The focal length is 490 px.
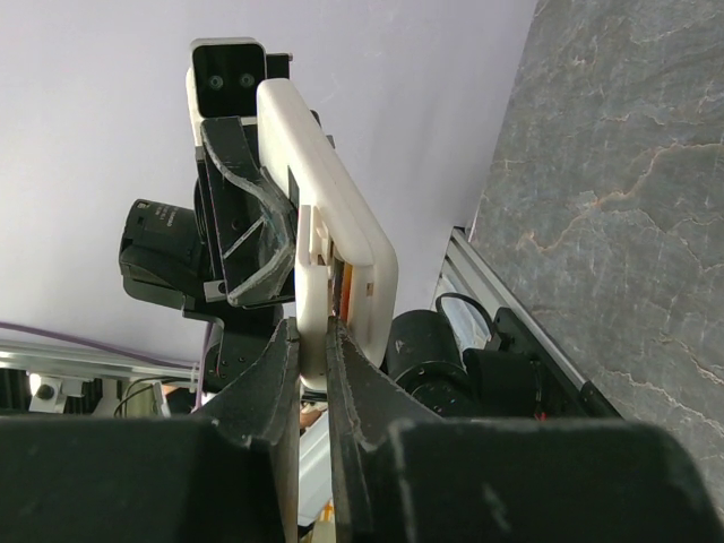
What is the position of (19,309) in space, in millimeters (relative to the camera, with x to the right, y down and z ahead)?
(-515, 57, 690)

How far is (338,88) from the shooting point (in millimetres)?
619

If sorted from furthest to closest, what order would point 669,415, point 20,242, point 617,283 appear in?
point 20,242, point 617,283, point 669,415

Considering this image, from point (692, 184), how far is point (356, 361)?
304 millimetres

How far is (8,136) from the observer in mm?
588

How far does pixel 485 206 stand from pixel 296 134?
1.584 feet

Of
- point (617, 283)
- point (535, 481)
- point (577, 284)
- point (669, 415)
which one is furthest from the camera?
point (577, 284)

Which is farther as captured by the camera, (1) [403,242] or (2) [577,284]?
(1) [403,242]

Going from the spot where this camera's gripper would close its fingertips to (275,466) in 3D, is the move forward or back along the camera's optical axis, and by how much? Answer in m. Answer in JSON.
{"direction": "back", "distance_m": 0.105}

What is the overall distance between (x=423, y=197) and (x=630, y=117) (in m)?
0.331

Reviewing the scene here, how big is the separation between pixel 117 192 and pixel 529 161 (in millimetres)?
519

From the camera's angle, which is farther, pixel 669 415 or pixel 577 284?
pixel 577 284

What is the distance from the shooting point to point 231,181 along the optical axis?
0.733ft

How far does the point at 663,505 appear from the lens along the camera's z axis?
3.2 centimetres

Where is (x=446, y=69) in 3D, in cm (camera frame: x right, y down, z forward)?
(10.5, -25.4, 62.3)

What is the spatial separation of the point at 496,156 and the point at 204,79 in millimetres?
424

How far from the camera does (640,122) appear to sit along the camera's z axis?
0.371 meters

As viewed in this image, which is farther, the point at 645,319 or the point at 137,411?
the point at 137,411

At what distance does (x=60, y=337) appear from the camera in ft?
2.352

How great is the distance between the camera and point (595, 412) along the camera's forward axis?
0.374 m

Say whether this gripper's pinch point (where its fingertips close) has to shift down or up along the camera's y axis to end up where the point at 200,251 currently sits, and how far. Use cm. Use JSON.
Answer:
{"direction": "up", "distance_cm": 3.1}

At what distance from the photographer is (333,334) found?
12.6cm

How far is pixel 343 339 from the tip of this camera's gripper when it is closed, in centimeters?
2.9

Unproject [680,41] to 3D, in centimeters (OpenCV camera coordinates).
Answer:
(21.2, -15.4, 34.4)

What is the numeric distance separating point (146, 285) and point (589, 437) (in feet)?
1.137

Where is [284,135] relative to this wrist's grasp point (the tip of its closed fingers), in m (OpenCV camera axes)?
(-0.014, -0.067, 0.028)

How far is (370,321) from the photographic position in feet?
0.450
